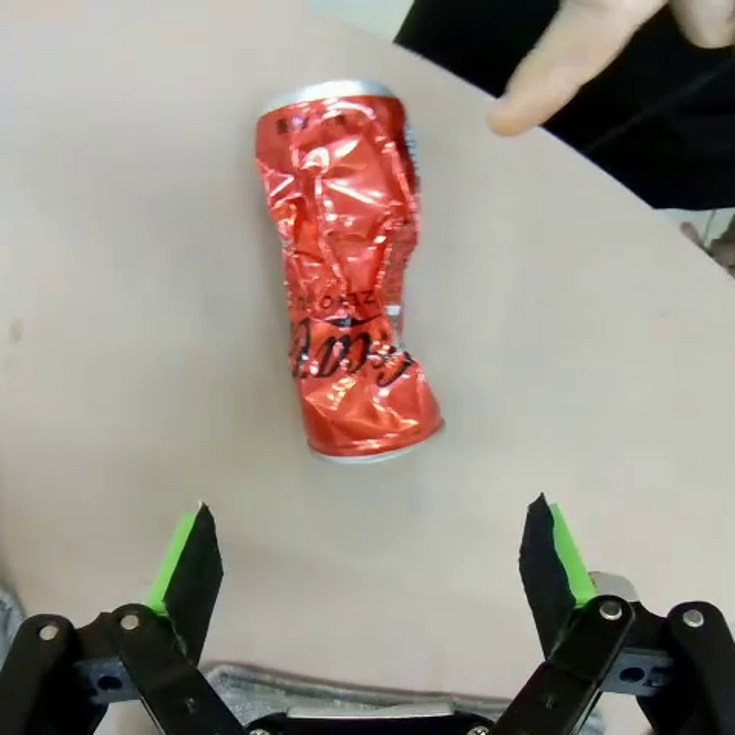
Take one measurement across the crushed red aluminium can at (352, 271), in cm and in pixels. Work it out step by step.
Physical size: about 12.3 cm
Edges: (321, 84), (384, 454)
Size in pixels = sqrt((384 - 321)^2 + (454 - 84)^2) = 375 px
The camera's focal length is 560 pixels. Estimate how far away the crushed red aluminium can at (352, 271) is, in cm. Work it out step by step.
Depth = focal length * physical size / size in pixels = 560 * 12.3 / 375 = 18.4 cm
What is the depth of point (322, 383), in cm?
18.3
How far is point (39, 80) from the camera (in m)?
0.181
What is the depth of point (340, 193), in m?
0.174
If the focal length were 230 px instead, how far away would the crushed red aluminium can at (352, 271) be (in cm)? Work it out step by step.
Depth = focal length * physical size / size in pixels = 230 * 12.3 / 375 = 7.5 cm
